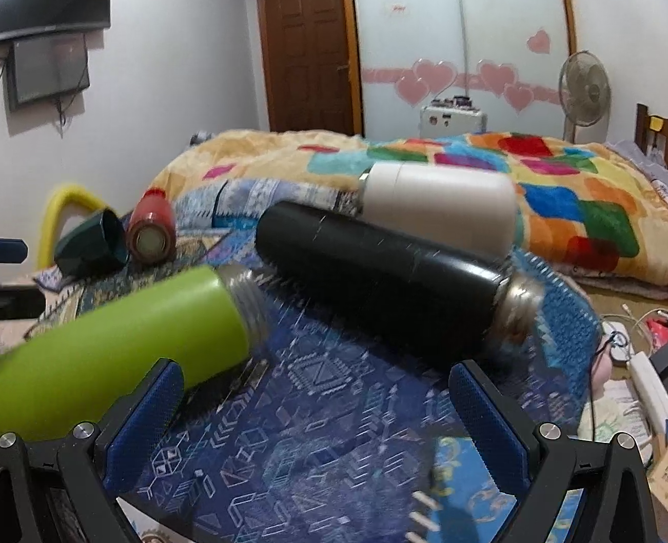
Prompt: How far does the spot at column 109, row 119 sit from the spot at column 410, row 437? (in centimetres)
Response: 169.5 cm

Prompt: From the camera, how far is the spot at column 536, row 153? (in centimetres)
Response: 78.9 cm

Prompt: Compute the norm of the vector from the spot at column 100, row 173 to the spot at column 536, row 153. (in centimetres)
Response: 176.0 cm

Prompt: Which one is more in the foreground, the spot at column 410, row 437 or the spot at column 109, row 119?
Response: the spot at column 410, row 437

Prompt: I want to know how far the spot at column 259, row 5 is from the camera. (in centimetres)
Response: 205.7 cm

